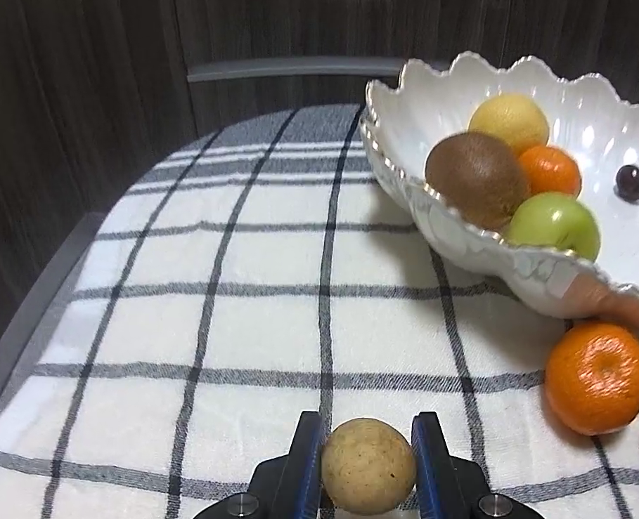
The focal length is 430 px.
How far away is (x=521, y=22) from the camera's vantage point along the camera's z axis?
0.612m

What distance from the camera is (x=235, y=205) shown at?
289 mm

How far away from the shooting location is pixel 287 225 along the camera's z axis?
268mm

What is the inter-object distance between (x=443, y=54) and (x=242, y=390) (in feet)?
2.315

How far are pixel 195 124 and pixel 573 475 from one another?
2.884ft

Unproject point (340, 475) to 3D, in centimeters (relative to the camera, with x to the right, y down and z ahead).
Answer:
(0.4, 5.3, 9.8)

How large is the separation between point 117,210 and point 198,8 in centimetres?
57.7

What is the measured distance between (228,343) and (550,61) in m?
0.751

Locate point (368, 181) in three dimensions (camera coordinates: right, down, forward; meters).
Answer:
(0.033, -0.056, 0.302)

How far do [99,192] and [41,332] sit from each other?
14.59 inches

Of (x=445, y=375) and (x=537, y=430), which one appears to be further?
(x=445, y=375)

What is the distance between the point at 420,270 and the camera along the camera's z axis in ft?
0.763

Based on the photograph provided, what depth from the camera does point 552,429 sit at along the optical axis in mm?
154

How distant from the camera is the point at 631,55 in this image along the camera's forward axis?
583 mm

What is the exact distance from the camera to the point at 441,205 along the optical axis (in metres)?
0.164

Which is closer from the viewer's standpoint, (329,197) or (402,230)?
(402,230)

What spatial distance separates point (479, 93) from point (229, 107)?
0.606 meters

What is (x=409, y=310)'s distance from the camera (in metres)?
0.210

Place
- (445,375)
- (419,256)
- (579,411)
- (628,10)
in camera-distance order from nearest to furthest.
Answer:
1. (579,411)
2. (445,375)
3. (419,256)
4. (628,10)

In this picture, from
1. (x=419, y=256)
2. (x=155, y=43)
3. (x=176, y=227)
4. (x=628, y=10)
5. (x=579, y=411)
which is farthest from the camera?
(x=155, y=43)

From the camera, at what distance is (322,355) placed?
7.60 inches

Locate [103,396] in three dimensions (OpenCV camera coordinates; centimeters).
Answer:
(-10.5, 6.1, 18.0)

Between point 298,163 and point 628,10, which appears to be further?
point 628,10
